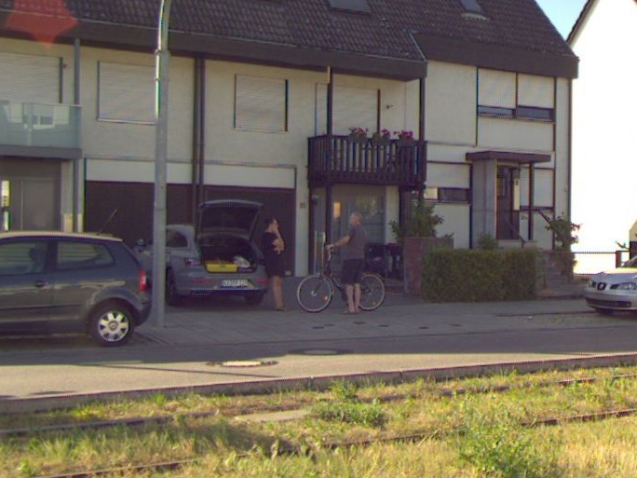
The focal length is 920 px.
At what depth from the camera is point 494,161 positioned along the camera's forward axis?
89.3 ft

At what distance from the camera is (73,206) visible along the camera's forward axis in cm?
2176

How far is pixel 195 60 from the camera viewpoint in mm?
23145

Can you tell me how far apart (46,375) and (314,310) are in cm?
722

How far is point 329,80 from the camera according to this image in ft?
81.4

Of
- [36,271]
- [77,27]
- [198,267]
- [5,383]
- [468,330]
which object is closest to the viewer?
[5,383]

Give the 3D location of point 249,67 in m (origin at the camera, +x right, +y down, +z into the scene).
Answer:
(-1.75, -4.25, 23.76)

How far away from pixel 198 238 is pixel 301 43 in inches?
287

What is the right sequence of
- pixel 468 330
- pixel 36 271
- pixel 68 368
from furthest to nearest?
pixel 468 330
pixel 36 271
pixel 68 368

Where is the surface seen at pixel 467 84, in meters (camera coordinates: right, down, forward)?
(4.44, -4.38, 26.67)

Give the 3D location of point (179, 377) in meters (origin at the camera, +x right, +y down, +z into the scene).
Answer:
(-1.23, 1.19, 8.38)

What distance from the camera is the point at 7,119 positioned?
2019cm

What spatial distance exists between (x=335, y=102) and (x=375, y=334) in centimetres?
1268

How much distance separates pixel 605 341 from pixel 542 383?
432 centimetres

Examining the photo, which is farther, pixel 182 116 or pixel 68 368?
pixel 182 116

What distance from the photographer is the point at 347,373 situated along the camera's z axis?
904cm

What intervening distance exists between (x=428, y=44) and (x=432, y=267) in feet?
29.1

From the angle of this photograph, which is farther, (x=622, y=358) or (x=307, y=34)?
(x=307, y=34)

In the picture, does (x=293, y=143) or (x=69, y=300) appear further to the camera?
(x=293, y=143)

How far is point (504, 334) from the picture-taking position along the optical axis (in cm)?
1319

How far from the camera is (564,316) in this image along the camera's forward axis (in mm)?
16152

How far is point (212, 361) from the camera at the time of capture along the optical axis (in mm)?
10105

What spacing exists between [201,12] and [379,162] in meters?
5.79
